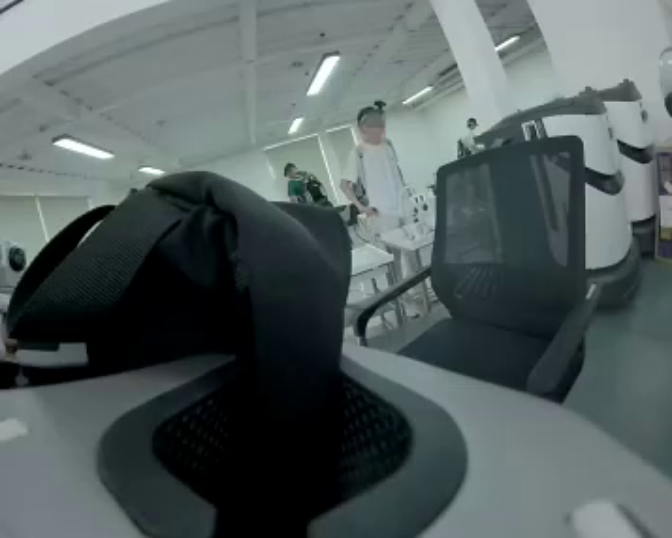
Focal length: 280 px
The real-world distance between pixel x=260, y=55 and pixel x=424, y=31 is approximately 7.8 ft.
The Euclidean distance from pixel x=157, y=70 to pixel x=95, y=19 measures 4.2 ft.
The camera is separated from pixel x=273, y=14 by 6.2 ft.
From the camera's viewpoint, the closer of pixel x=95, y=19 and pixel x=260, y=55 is pixel x=95, y=19.
